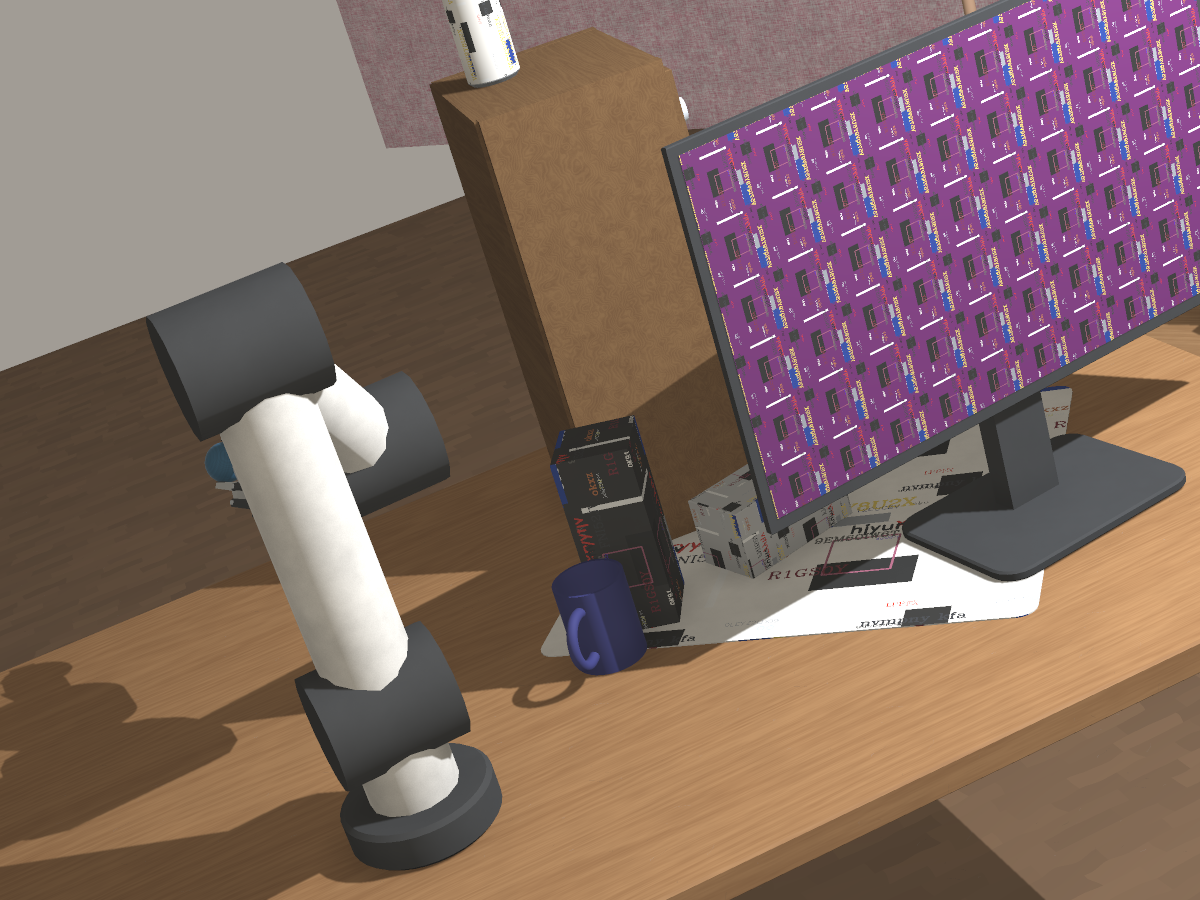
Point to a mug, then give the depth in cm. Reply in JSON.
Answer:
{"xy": [599, 617], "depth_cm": 162.2}

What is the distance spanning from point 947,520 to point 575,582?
34.8cm

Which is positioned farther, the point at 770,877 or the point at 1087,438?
the point at 1087,438

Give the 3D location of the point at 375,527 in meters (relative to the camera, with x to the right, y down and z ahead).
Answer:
(-0.253, 0.087, 2.082)

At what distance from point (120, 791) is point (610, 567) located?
49.9 cm

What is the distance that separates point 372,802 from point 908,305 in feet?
1.984

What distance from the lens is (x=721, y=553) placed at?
5.743 ft

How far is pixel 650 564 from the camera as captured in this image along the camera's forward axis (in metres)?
1.669

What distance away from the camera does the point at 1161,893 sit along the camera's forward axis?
230.8cm

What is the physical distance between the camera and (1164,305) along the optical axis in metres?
1.702

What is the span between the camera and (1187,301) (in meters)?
1.716

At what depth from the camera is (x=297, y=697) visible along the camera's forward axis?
1.772 metres

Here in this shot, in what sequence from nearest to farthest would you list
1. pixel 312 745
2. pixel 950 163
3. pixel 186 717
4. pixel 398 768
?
1. pixel 398 768
2. pixel 950 163
3. pixel 312 745
4. pixel 186 717

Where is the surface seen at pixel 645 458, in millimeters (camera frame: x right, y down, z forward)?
(42, 8, 1696)

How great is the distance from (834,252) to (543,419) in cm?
54.3

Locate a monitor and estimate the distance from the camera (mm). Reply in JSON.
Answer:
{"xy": [954, 264], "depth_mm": 1574}

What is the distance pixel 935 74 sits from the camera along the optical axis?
1.519 m

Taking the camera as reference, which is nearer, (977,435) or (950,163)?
(950,163)

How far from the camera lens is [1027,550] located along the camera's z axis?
1.615m
